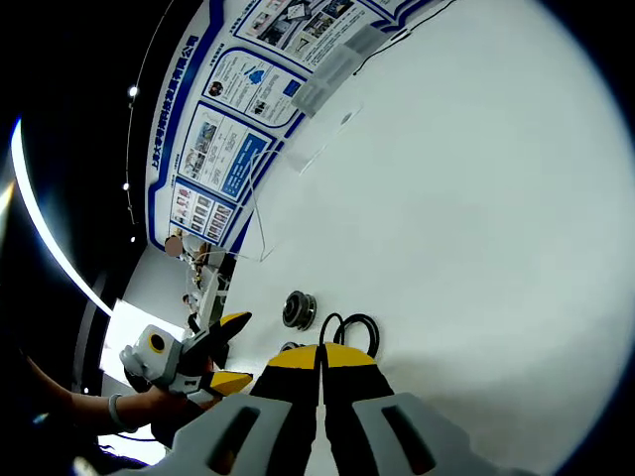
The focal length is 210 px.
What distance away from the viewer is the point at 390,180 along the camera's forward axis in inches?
7.80

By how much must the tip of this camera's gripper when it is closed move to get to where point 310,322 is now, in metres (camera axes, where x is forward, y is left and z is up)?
(0.083, 0.016, -0.019)

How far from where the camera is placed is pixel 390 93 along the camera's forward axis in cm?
28.6

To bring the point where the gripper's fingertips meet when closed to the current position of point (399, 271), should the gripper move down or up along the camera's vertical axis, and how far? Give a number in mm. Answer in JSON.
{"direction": "up", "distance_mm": 43}

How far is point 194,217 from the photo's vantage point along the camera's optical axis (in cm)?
301.4

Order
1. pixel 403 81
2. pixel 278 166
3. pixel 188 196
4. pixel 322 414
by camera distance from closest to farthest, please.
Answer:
1. pixel 322 414
2. pixel 403 81
3. pixel 278 166
4. pixel 188 196

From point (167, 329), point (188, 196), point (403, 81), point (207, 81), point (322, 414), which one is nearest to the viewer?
point (322, 414)

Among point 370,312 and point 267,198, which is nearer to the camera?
point 370,312

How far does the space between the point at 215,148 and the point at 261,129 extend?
0.638m

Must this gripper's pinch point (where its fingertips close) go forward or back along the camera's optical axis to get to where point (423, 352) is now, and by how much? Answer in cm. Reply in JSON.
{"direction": "back", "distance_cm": 2.5}

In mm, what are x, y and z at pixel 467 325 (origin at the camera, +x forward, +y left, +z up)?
(86, -77, -43)

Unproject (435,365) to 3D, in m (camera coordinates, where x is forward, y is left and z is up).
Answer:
(0.090, -0.063, -0.067)

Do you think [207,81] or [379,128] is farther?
[207,81]

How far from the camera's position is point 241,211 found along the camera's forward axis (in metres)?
2.927

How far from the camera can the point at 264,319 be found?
324 mm

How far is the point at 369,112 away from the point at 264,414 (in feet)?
1.382

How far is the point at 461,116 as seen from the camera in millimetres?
136

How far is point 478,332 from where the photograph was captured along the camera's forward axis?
0.257ft

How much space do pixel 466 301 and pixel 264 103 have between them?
2.310 metres

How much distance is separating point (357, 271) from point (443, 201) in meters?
0.094

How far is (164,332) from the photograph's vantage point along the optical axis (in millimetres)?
211

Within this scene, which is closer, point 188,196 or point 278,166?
point 278,166

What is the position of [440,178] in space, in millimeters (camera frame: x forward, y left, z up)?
(142, -95, 54)

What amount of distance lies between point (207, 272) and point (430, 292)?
2.432m

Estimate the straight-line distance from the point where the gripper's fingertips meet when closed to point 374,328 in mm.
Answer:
35

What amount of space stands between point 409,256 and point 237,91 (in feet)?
7.634

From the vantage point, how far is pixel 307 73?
4.951 ft
